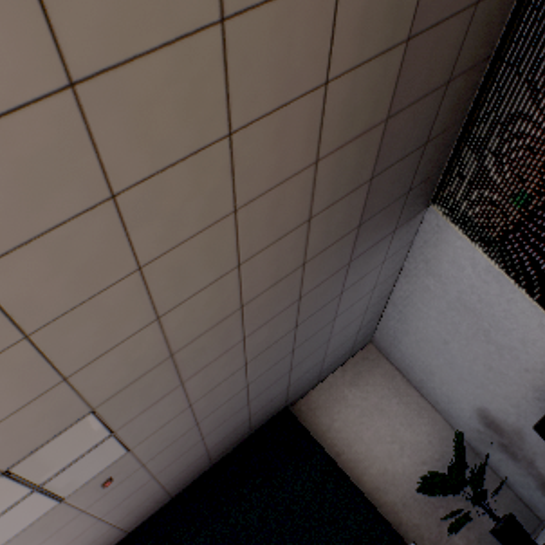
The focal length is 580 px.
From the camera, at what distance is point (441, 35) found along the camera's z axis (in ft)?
9.27

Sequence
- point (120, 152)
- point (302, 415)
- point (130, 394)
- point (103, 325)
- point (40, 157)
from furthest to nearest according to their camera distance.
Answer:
point (302, 415)
point (130, 394)
point (103, 325)
point (120, 152)
point (40, 157)

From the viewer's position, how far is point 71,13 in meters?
1.60

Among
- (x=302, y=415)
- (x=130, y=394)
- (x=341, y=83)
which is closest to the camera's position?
(x=341, y=83)

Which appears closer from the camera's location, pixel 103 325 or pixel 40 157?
pixel 40 157

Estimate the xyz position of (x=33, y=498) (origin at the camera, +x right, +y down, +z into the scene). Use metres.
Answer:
(-1.39, 1.37, 3.68)

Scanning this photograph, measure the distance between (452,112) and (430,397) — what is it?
408 cm

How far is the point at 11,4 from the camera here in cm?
150

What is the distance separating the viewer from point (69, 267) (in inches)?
91.3

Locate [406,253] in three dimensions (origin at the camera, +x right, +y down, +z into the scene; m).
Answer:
(1.28, -0.17, 5.31)

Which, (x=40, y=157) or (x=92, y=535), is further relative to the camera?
(x=92, y=535)

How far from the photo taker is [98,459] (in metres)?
3.91

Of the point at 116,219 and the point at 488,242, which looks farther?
the point at 488,242

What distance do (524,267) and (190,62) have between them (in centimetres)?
315

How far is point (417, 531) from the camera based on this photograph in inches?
239

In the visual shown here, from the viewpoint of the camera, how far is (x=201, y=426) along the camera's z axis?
16.1 ft

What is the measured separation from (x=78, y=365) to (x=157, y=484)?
2.85 meters

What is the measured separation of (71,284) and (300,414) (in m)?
4.77

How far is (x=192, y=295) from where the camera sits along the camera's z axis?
3.11 meters

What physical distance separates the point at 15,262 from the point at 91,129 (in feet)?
1.80

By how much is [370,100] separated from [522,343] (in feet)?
9.28

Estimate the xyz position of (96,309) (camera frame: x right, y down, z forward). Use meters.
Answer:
(-0.72, 0.17, 2.64)

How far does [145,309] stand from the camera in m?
2.90
